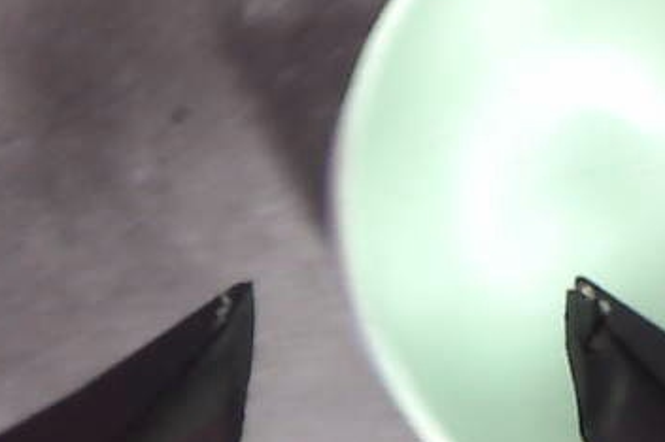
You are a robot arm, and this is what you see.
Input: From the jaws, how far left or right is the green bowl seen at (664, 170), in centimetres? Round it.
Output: I'd say 8 centimetres right.
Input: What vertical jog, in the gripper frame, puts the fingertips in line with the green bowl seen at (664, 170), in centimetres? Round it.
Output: The up/down offset of the green bowl seen at (664, 170) from the tool axis, in the gripper's own frame, is 4 centimetres down.
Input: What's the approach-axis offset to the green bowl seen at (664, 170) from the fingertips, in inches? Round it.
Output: The green bowl seen at (664, 170) is 6 inches ahead.
